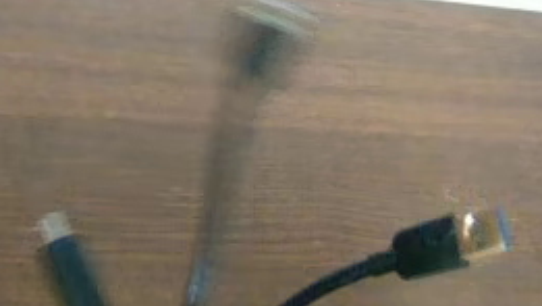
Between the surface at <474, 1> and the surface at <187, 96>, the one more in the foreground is the surface at <187, 96>.
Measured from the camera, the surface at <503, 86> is 55.3cm away.
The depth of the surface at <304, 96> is 49.7cm.
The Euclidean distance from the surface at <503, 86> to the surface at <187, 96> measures 25.7cm.
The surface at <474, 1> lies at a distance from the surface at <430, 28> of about 6.1cm.
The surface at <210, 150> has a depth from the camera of 45.0cm.
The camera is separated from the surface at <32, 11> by 48.7cm.
